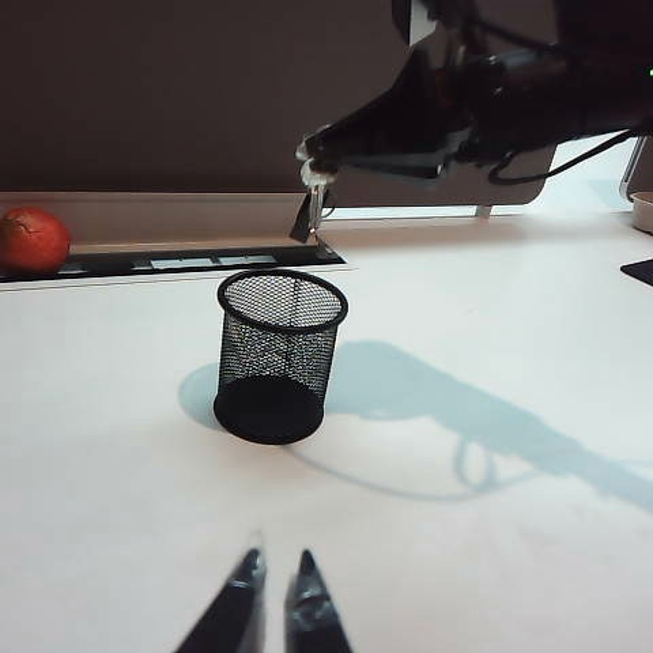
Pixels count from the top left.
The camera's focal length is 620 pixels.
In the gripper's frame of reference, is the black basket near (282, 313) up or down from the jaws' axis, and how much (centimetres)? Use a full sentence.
For the arm to point straight at the black basket near (282, 313), its up/down shift in the gripper frame is 13.8 centimetres down.

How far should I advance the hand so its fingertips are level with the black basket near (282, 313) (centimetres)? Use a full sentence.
Along the tool axis, the black basket near (282, 313) sits beyond the tool tip by 35.1 centimetres.

